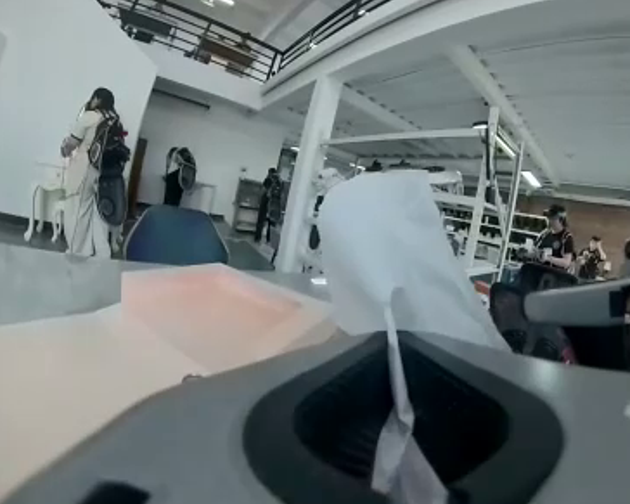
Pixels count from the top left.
Looking at this photo, what's the depth of point 308,210 in m? -> 2.91
Which is further off, point 570,180 or point 615,321? -> point 570,180
Distance of point 317,75 relative to point 308,210 in m? -> 1.62
Would you say point 236,9 is behind point 288,231, depth-wise, from the camera's view? -> yes
Point 210,238 from point 570,180, distance in m? -> 6.73
